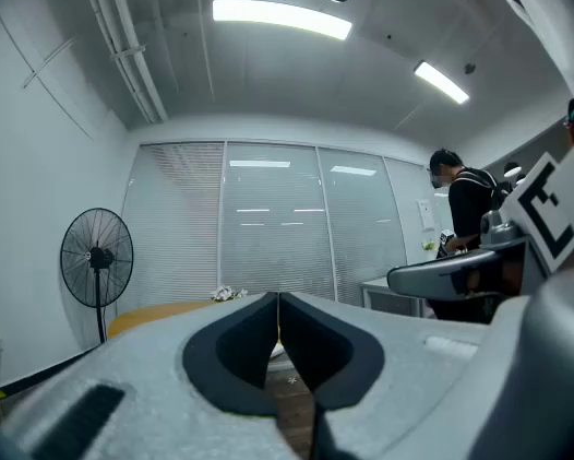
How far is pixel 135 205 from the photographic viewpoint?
1276 mm

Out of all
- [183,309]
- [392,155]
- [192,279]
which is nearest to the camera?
[183,309]

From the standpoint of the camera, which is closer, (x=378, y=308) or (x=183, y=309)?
(x=183, y=309)

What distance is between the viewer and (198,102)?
163.2 centimetres

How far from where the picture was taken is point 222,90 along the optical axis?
174.5 centimetres

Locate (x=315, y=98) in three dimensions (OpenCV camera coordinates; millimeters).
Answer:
(487, -2049, 2112)

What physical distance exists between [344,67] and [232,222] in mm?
2796

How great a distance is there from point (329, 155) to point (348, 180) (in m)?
0.410

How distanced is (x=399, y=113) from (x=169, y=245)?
4441 millimetres

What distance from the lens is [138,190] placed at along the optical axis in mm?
1301

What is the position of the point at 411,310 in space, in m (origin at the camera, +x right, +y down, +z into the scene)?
(1.596, 1.064, 1.759)

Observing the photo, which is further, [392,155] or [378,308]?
[392,155]

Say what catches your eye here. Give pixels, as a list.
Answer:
- pedestal fan (96, 257)

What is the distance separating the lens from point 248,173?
1638 mm

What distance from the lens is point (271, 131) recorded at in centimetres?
180.9

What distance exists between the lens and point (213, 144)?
1.599m

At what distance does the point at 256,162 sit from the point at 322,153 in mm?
855

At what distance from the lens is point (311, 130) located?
1.964m
